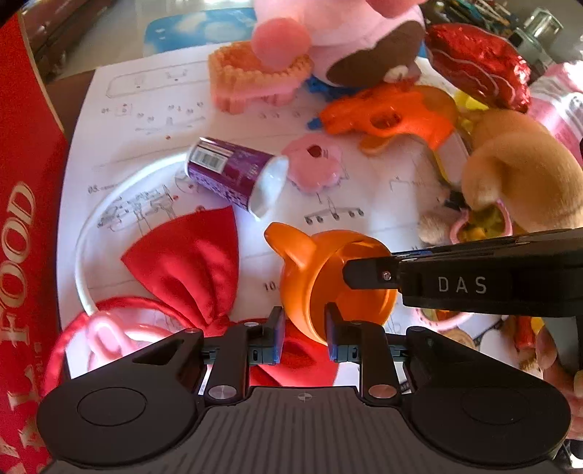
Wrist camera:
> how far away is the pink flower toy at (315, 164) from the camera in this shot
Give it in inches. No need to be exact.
Estimated at 9 in.
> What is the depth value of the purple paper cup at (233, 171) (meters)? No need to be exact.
Estimated at 0.18 m.
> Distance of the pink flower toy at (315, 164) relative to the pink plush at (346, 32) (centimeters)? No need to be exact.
It's about 12 cm.
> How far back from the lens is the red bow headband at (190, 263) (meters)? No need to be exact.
0.17 m from the camera.
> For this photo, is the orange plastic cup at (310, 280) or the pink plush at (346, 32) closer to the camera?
The closer one is the orange plastic cup.
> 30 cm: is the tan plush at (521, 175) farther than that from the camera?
No.
